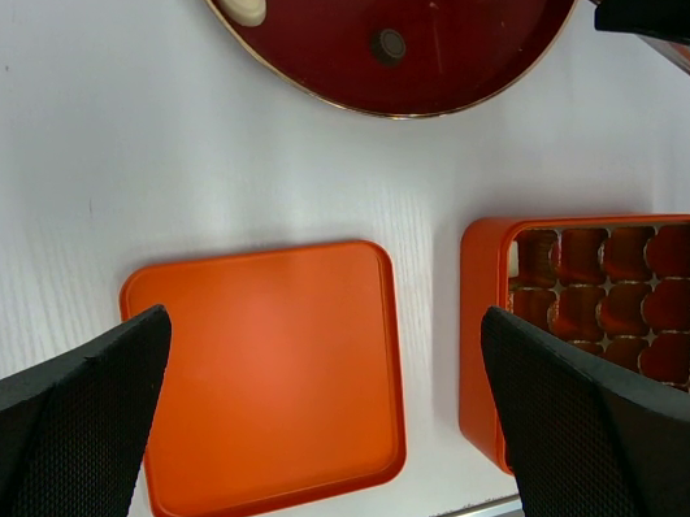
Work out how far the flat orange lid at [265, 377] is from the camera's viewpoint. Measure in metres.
0.359 metres
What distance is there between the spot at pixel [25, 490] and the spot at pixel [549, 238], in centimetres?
34.9 centimetres
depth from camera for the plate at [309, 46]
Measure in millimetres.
339 millimetres
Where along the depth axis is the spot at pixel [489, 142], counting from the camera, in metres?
0.388 metres
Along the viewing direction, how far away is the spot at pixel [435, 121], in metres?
0.375 metres
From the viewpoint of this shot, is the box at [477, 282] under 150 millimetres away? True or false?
false
